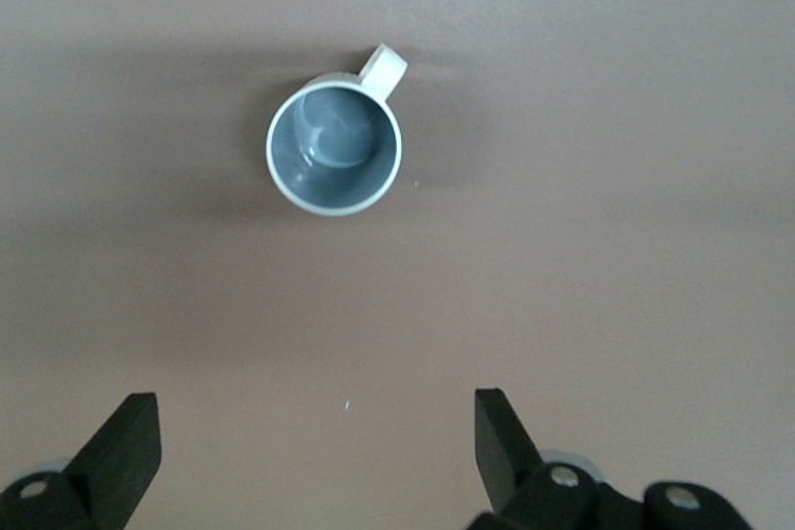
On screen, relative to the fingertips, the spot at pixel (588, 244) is higher.
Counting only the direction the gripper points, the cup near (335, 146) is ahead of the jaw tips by 26.1 centimetres.
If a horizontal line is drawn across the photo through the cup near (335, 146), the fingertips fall below it.
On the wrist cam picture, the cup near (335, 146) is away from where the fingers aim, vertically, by 7.4 centimetres up.
